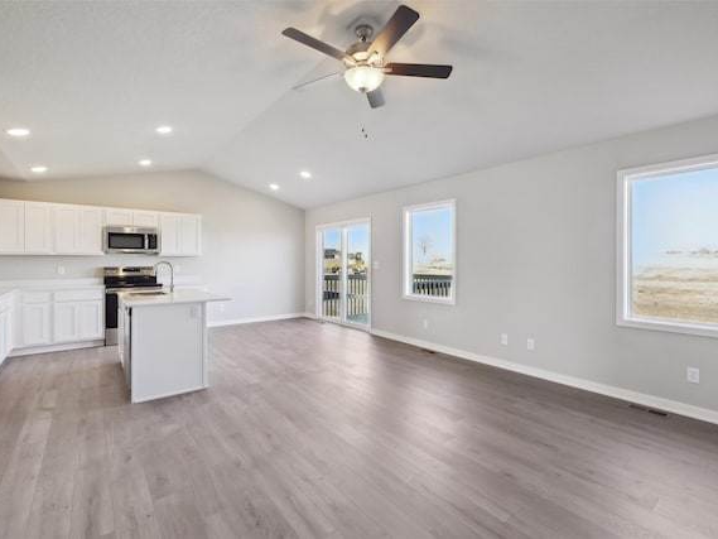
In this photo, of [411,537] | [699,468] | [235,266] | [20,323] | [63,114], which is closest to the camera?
[411,537]

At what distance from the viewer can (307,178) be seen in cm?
634

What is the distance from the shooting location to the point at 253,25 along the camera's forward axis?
96.3 inches

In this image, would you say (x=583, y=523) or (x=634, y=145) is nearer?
(x=583, y=523)

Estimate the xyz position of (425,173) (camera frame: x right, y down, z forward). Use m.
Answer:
(0.95, -1.37, 5.13)

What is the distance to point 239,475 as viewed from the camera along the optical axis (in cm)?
225

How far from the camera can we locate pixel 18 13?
184cm

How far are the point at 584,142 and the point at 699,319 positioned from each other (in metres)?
1.93

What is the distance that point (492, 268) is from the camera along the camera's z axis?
14.9ft

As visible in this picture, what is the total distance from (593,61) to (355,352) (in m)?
4.10

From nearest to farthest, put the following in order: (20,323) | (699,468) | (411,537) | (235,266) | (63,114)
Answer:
(411,537) < (699,468) < (63,114) < (20,323) < (235,266)

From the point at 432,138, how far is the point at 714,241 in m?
2.76

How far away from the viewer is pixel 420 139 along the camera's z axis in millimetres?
4261

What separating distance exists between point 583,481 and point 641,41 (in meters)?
2.85

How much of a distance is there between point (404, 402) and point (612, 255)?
248 cm

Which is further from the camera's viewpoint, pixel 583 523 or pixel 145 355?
pixel 145 355

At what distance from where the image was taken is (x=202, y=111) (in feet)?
12.4

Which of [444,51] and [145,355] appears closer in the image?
[444,51]

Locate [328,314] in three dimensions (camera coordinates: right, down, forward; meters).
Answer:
(-0.67, 1.00, 7.87)

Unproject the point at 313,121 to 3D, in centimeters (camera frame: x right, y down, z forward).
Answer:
(-56, -180, 435)

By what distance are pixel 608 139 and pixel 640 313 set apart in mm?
1714

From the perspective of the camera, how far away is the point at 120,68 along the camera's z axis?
8.40ft

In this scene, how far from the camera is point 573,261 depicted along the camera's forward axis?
12.5ft
